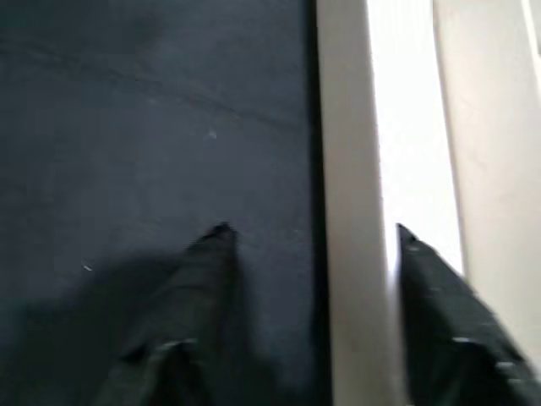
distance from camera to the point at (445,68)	17cm
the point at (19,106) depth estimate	12cm
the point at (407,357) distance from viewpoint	8cm
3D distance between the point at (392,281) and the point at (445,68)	14cm
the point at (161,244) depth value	12cm
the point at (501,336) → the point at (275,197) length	9cm
